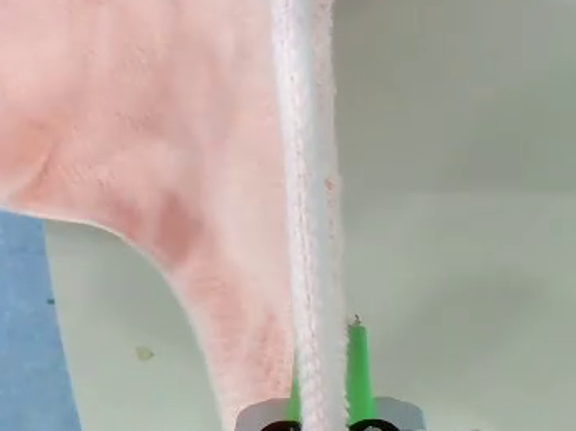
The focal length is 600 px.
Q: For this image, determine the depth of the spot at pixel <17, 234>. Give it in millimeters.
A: 1683 mm
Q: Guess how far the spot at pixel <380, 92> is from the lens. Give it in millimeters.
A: 475 mm
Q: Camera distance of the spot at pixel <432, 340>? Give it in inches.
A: 20.4 in
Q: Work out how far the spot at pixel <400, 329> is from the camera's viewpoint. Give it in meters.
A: 0.522 m
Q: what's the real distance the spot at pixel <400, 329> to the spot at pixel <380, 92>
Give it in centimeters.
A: 20.9 cm
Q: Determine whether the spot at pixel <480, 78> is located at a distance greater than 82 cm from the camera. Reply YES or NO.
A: NO
